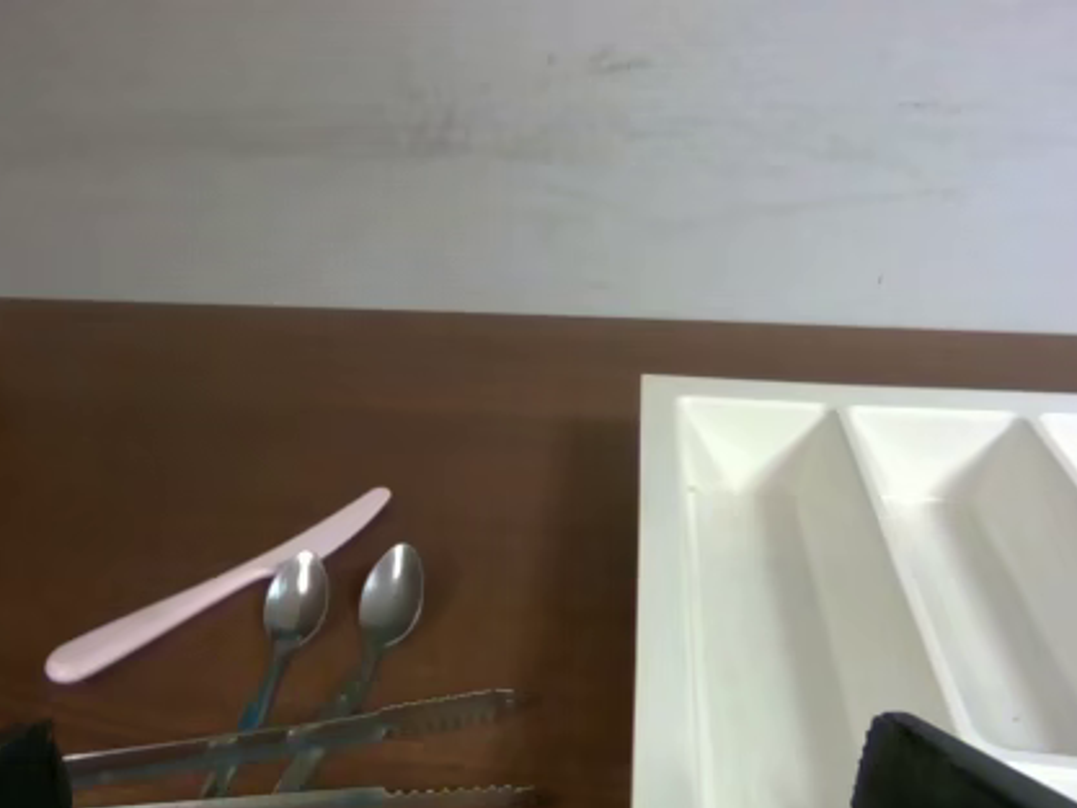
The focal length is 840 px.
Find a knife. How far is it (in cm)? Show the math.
Pixel: (89, 654)
Edge pixels: (47, 675), (380, 508)
Apparent size = sqrt((380 - 47)^2 + (675 - 508)^2) = 373 px
Real size: about 16.3 cm
Depth = focal length * real size / apparent size = 840 * 16.3 / 373 = 36.7 cm
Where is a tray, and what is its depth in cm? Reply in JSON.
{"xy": [892, 566], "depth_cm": 30.4}
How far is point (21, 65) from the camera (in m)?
0.59
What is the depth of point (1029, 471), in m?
0.38
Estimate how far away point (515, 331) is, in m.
0.60
